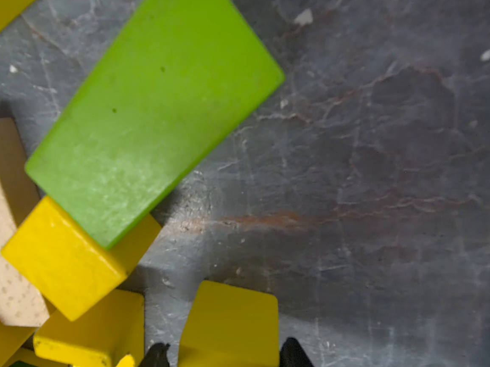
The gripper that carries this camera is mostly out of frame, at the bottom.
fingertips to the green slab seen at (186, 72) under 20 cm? yes
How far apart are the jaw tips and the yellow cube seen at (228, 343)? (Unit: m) 0.013
